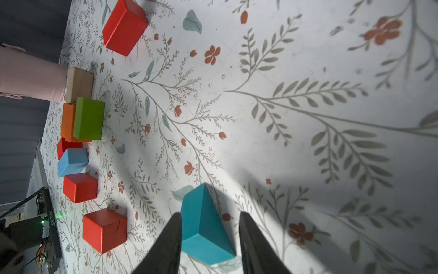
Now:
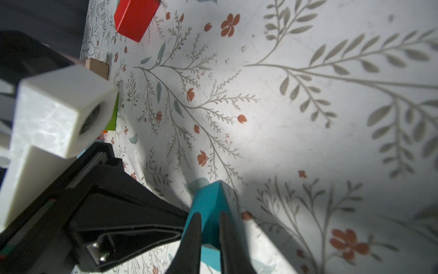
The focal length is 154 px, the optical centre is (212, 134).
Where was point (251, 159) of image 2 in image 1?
[230, 170]
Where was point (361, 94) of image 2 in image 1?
[307, 122]
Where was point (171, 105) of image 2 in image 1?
[159, 119]
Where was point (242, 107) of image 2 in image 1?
[223, 125]
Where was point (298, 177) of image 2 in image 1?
[265, 184]
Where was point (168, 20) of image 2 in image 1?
[156, 41]
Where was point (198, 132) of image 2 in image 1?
[184, 145]
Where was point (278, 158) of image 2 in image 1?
[251, 169]
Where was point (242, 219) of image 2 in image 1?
[223, 220]
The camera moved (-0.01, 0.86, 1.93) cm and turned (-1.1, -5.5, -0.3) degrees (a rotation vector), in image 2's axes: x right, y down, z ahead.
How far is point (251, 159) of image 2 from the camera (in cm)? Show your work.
Same point in image 1: (230, 170)
Lens distortion: small
With the camera's turn undone = (230, 170) rotated by (1.1, 5.5, 0.3) degrees = (245, 168)
Parallax in y = 168 - 159 = 9 px, too small to triangulate
Estimated depth ~ 10.3 cm
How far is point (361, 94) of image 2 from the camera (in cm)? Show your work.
Same point in image 1: (307, 122)
Lens distortion: small
With the camera's turn undone = (307, 122) rotated by (1.1, 5.5, 0.3) degrees = (329, 119)
Parallax in x = 329 - 361 = -32 px
Pixels from centre = 329 - 212 = 117 px
Depth = (focal length * move right - pixels from centre * move ahead) / parallax = (154 * (-0.01) - 117 * 1.93) / (-32) = (-1.54 - 225.81) / (-32) = -227.35 / (-32) = 7.1 cm
